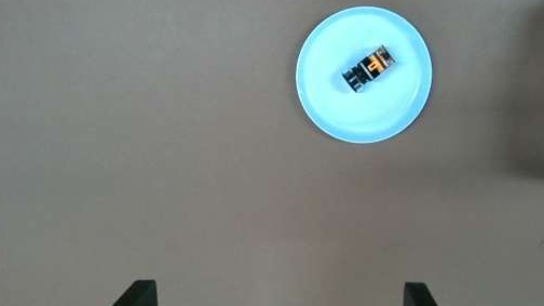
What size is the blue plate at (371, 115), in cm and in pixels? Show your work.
True span ≈ 18.6 cm
Edges: (315, 123), (412, 26)
Apparent span = √((412 − 315)² + (123 − 26)²) = 137 px
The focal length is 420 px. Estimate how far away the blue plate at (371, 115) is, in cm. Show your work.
Depth = focal length × true span / apparent span = 420 × 18.6 / 137 = 57.0 cm
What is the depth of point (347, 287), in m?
0.66
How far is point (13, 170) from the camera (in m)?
0.65
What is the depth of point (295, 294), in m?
0.67
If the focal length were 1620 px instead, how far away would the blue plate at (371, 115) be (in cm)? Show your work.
Depth = focal length × true span / apparent span = 1620 × 18.6 / 137 = 219.9 cm
